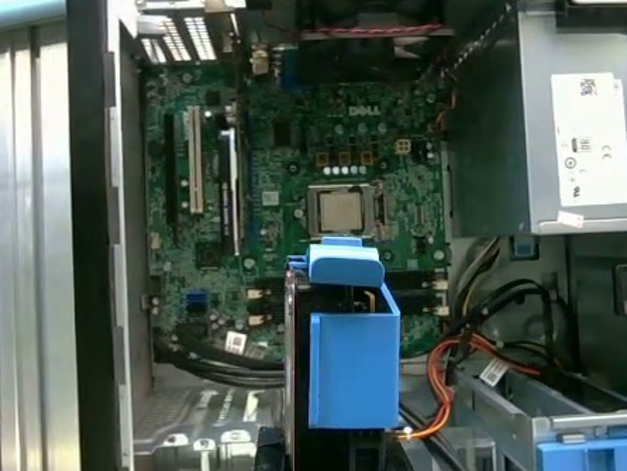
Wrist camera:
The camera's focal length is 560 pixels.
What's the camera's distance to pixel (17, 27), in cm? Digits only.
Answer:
44.8
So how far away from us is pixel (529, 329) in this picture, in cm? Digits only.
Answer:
47.7
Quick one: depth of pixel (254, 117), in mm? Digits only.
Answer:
457
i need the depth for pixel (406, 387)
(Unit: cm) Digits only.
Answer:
45.2
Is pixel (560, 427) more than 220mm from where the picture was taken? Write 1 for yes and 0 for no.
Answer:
1
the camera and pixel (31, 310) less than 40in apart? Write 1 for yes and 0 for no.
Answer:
1
